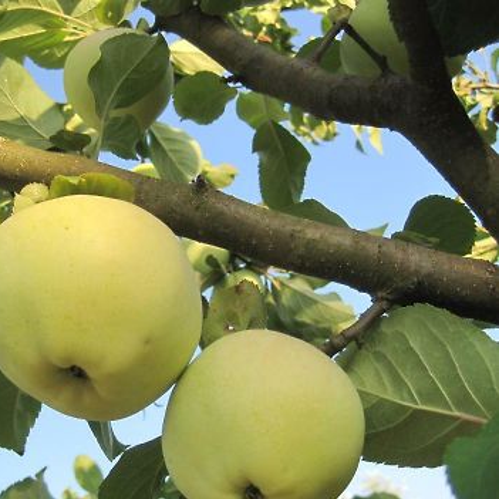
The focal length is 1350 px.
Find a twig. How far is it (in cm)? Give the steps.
Position in the image: (356, 327)
Opposite edges: (324, 353), (390, 299)
Span in pixels = √((390 − 324)² + (353 − 299)²) = 85 px
True span ≈ 3.4 cm
Depth = focal length × true span / span in pixels = 1350 × 3.4 / 85 = 54.0 cm
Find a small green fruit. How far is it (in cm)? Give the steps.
Position in the image: (87, 95)
Opposite edges: (66, 60), (161, 111)
Span in pixels = √((161 − 66)² + (111 − 60)²) = 108 px
True span ≈ 5.8 cm
Depth = focal length × true span / span in pixels = 1350 × 5.8 / 108 = 72.5 cm
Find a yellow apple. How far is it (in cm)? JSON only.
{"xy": [87, 306], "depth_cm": 46.8}
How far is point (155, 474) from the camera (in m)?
0.594
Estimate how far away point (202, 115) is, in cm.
84.8
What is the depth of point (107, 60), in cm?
61.6
